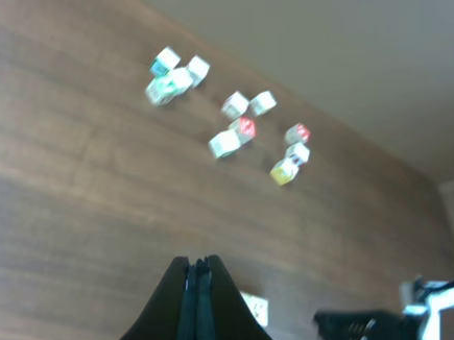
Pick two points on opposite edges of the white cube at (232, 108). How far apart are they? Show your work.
Real span ≈ 4.4 cm
Opposite edges: (226, 115), (244, 97)
Span in the image = sqrt((244 - 226)^2 + (115 - 97)^2) = 25 px
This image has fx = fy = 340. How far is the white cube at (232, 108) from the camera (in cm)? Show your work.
Distance = focal length * real span / span in the image = 340 * 4.4 / 25 = 59.8 cm
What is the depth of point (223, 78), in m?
0.61
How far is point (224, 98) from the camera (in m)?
0.59
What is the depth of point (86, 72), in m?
0.46
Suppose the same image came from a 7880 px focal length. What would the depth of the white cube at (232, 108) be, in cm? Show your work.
Distance = focal length * real span / span in the image = 7880 * 4.4 / 25 = 1386.9 cm
